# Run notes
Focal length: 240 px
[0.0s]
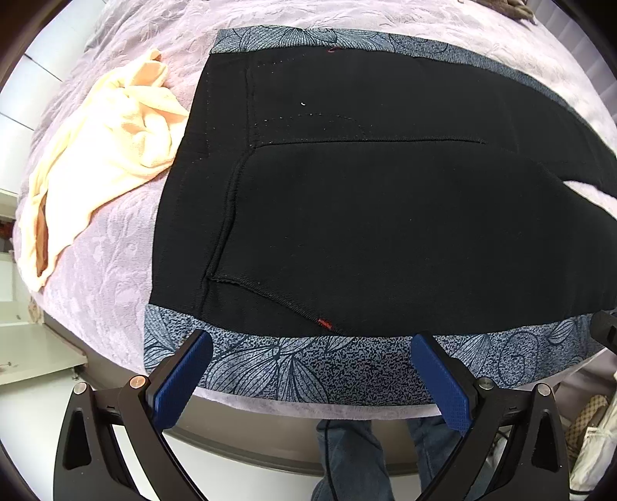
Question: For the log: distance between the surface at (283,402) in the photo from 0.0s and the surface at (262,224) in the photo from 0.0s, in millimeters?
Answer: 137 mm

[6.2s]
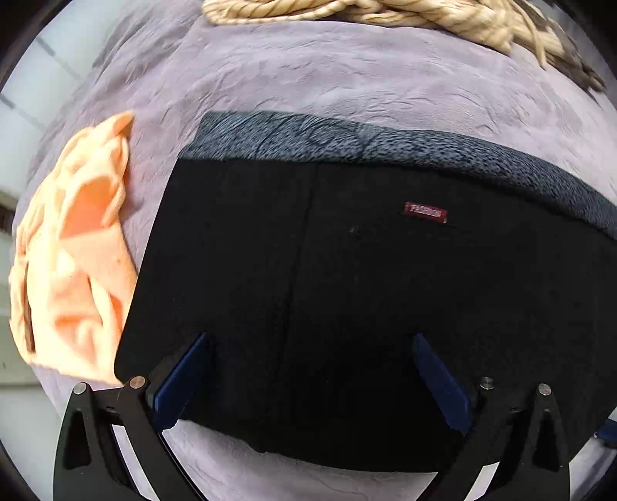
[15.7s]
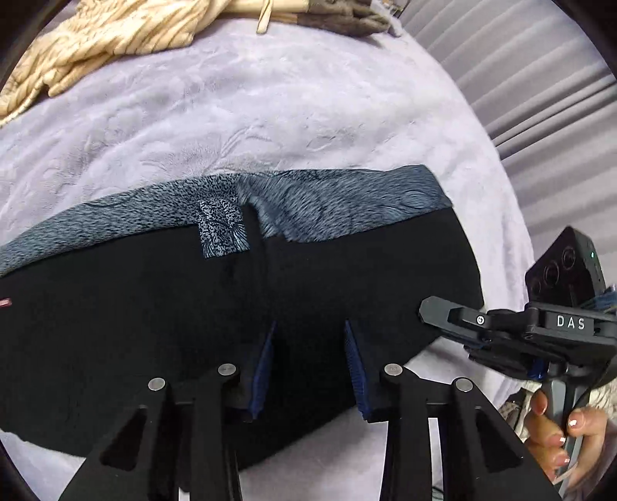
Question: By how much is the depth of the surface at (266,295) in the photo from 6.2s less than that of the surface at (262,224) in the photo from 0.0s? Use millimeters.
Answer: 51 mm

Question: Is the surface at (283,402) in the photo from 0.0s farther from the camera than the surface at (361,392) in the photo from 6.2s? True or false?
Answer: true

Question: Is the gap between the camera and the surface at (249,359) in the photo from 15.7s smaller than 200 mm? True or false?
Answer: true

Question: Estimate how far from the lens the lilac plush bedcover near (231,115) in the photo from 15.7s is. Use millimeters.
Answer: 194 mm

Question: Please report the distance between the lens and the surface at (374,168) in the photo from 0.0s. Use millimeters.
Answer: 171 mm

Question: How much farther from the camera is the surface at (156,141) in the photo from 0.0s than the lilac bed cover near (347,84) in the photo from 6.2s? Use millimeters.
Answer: 60 mm

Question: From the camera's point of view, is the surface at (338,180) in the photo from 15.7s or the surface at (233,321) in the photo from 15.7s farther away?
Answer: the surface at (338,180) in the photo from 15.7s

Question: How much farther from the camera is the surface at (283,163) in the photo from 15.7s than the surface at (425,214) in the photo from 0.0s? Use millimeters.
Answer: 43 mm

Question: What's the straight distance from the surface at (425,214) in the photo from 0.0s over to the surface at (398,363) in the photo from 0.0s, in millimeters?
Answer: 109 mm

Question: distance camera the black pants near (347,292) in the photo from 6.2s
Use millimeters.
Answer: 121 mm

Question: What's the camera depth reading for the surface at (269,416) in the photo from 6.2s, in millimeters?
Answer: 110 mm

